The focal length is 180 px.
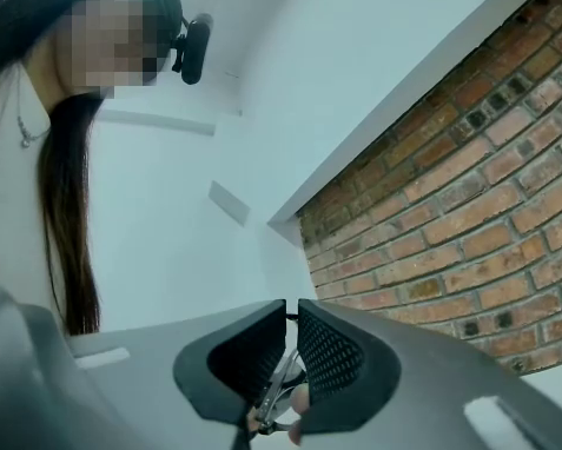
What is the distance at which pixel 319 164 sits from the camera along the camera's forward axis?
488mm

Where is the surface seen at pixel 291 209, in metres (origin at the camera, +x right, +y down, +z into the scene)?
(0.042, -0.064, 0.707)

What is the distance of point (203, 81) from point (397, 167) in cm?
149.6

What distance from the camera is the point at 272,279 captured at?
0.714 m

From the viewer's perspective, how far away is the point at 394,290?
42.2cm

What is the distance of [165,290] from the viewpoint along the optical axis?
57.7 cm

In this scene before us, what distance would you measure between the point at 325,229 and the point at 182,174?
701 millimetres

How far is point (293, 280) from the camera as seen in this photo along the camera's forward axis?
28.91 inches

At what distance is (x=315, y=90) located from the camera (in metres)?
0.498

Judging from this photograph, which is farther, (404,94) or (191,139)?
(191,139)

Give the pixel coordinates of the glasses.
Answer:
(275, 385)

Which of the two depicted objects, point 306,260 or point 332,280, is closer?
point 332,280

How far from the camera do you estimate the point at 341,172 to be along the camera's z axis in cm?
61.1

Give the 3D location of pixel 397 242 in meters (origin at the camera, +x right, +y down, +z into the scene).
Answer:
(0.314, 0.050, 0.424)

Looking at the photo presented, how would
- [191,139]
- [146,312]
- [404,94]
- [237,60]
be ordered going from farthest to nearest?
[237,60]
[191,139]
[146,312]
[404,94]

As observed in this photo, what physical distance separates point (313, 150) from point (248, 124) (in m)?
0.714

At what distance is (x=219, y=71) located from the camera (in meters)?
1.267

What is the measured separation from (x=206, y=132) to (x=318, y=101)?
73.8cm
